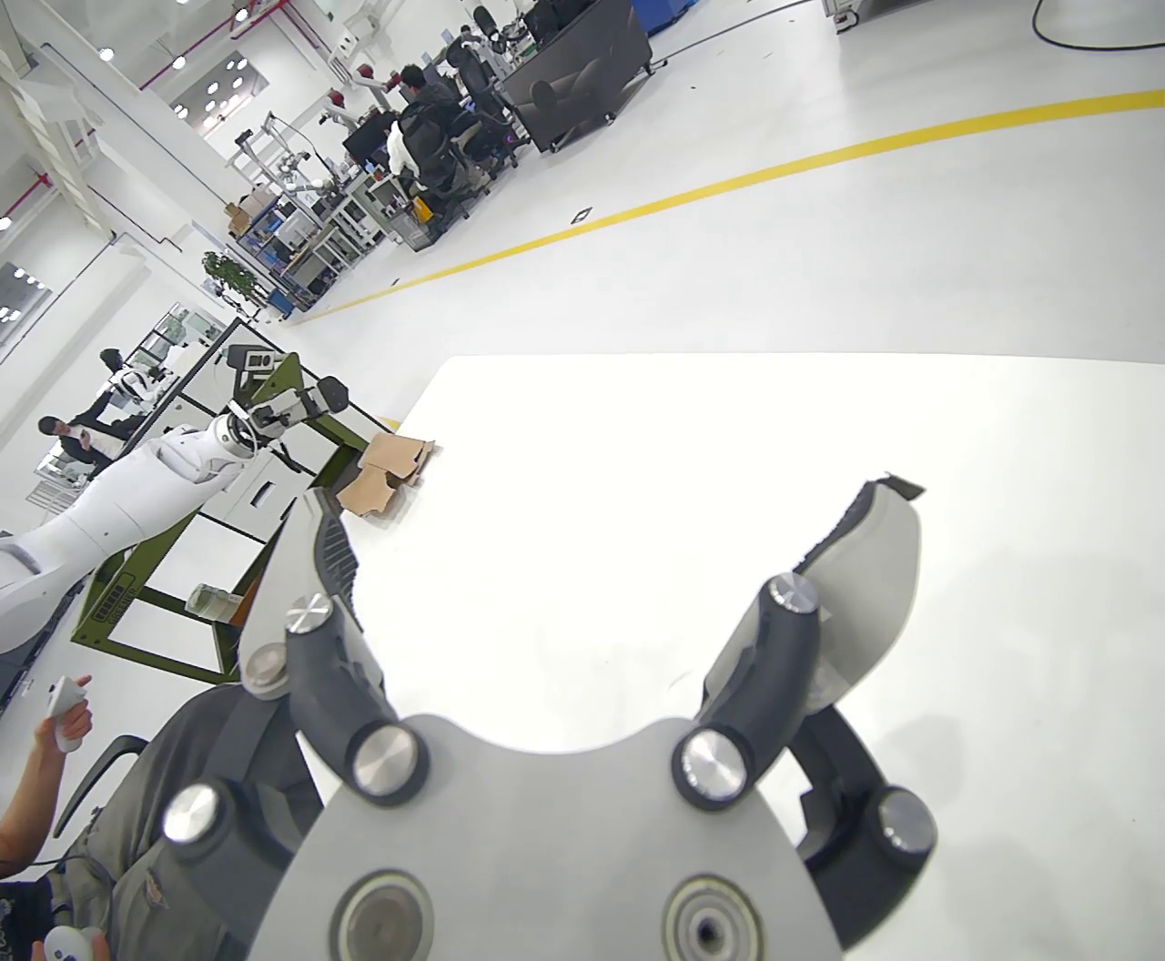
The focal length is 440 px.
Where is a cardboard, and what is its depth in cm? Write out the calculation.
Pixel: (394, 459)
Edges: (360, 515), (407, 437)
Apparent size = sqrt((407 - 360)^2 + (515 - 437)^2) = 91 px
True size: about 14.2 cm
Distance = focal length * true size / apparent size = 440 * 14.2 / 91 = 68.7 cm
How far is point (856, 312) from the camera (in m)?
1.137
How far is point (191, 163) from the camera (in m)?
3.614
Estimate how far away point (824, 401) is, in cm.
35.7
